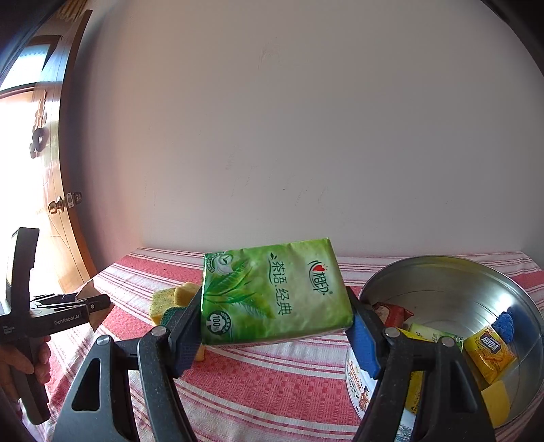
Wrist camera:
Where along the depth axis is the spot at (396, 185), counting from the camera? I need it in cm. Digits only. 33.4
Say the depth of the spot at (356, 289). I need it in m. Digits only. 0.307
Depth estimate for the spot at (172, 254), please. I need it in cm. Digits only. 49.8
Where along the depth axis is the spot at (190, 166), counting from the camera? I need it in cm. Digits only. 43.1
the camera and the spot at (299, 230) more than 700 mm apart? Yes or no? no
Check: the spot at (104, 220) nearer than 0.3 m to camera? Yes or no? no
